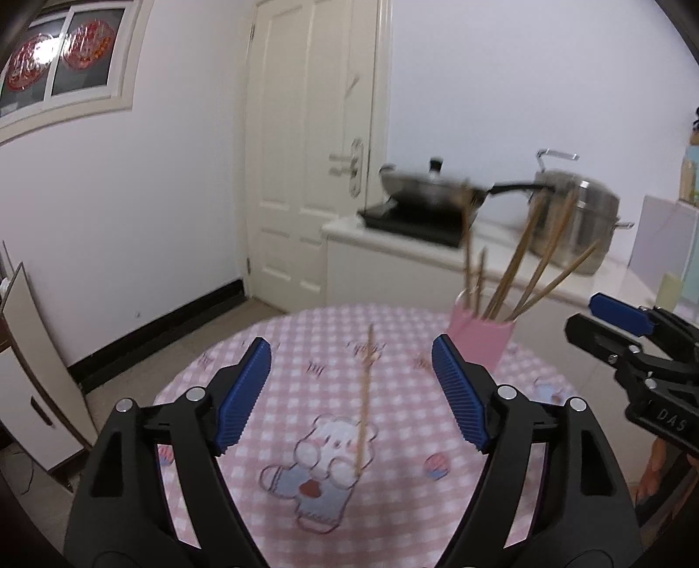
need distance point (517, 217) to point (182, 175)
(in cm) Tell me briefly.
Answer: Roughly 160.6 centimeters.
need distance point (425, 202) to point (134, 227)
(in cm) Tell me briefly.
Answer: Roughly 135.0 centimeters.
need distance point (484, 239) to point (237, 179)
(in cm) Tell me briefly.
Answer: Roughly 141.1 centimeters.
